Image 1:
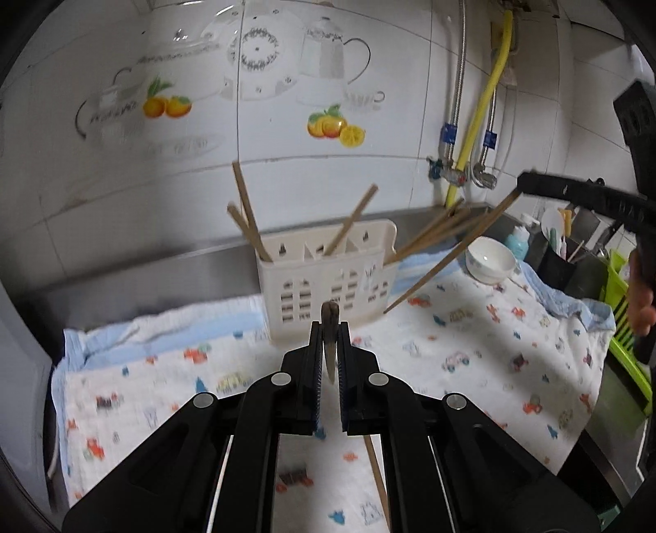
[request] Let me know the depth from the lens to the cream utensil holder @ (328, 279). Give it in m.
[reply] 0.293
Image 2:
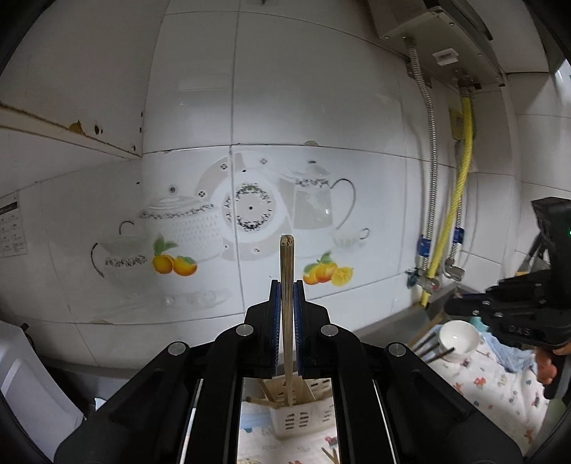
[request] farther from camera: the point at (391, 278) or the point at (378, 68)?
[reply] point at (391, 278)
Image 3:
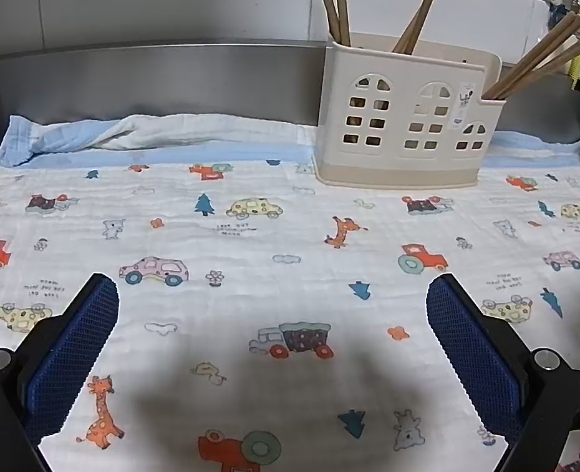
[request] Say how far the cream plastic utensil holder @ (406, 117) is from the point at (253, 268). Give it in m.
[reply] 0.195
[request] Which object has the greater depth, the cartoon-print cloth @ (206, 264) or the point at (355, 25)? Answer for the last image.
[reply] point at (355, 25)
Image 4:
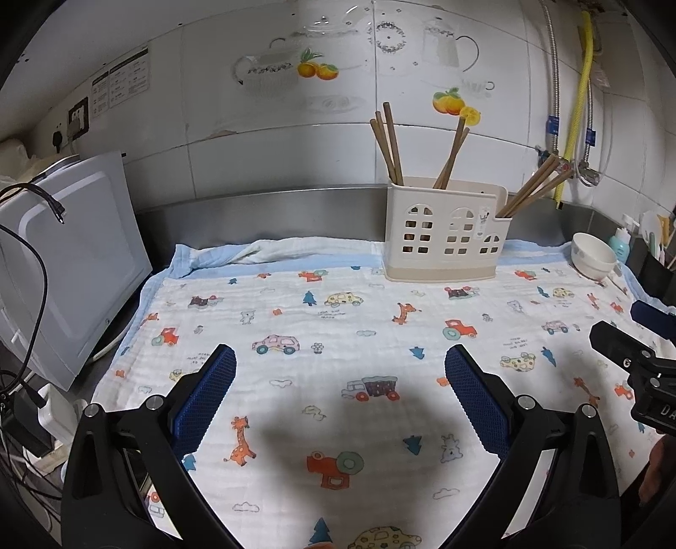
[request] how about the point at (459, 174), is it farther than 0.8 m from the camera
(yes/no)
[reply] No
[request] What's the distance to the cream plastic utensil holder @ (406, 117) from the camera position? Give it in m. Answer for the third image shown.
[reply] 0.332
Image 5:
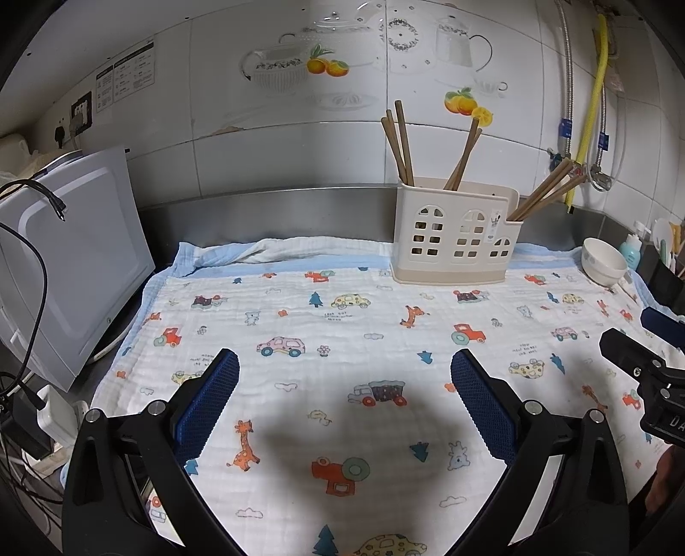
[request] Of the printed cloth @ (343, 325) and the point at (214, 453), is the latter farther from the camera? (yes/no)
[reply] No
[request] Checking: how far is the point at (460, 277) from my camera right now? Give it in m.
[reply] 0.362
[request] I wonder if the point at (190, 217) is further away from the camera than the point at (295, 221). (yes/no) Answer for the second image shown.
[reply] No
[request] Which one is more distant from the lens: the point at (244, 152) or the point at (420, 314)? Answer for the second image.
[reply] point at (420, 314)
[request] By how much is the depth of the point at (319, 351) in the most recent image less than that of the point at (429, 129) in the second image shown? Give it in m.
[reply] 0.051
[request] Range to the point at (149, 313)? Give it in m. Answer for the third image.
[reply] 0.252
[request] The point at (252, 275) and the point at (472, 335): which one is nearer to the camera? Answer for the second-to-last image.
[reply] point at (472, 335)
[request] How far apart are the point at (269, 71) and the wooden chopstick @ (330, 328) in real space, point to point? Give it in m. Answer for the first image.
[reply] 0.321
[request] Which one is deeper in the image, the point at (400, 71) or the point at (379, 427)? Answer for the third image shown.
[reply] point at (400, 71)
